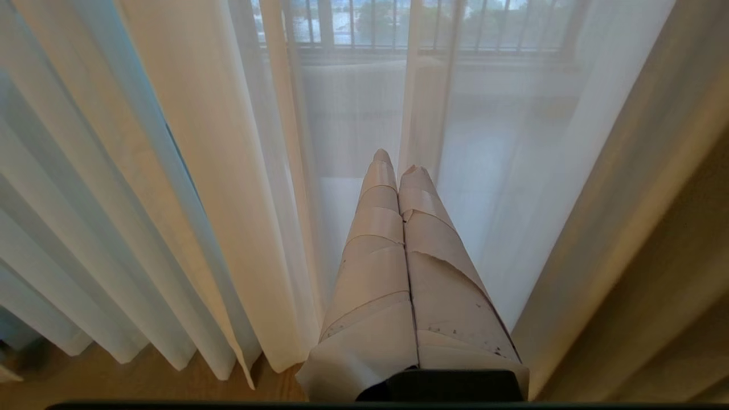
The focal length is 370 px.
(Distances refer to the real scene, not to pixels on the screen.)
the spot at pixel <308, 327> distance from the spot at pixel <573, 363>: 76.8 centimeters
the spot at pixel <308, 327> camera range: 115.4 centimeters
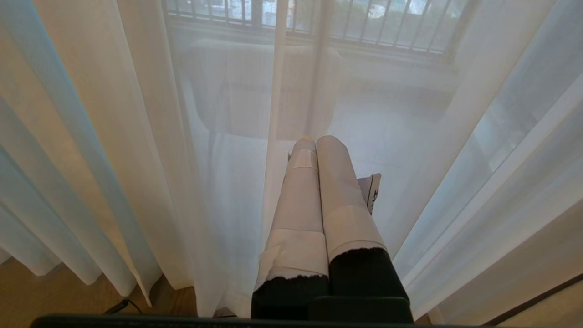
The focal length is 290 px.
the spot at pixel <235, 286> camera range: 98.8 centimeters
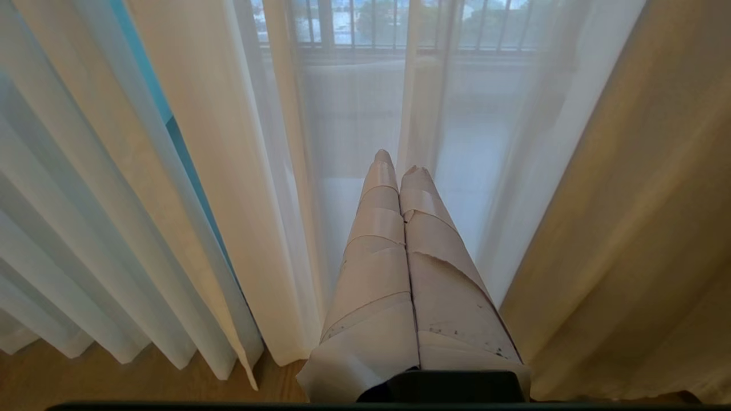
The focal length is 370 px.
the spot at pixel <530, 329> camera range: 102.4 centimeters
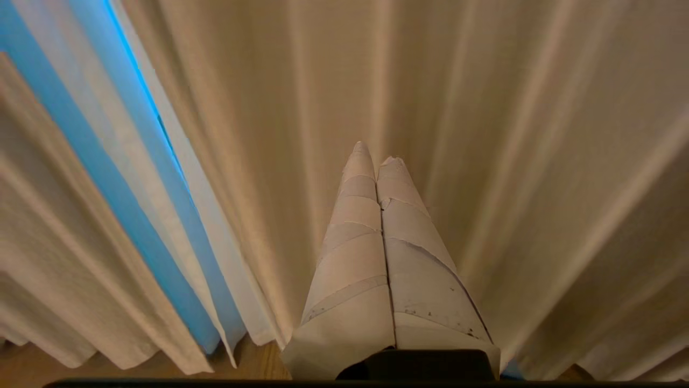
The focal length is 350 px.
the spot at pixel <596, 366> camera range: 96.2 centimeters
